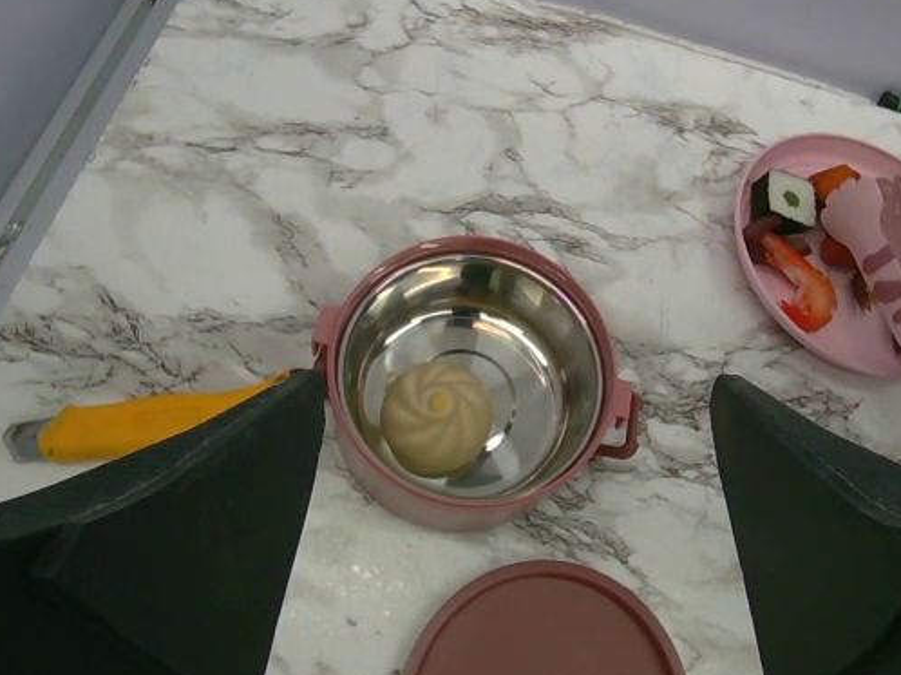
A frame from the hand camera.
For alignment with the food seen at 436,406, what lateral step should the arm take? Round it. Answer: Left 5 cm.
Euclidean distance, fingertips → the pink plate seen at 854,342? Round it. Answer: 40 cm.
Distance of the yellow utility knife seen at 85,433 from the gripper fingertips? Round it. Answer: 30 cm.
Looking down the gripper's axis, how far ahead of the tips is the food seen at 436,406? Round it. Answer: 11 cm.
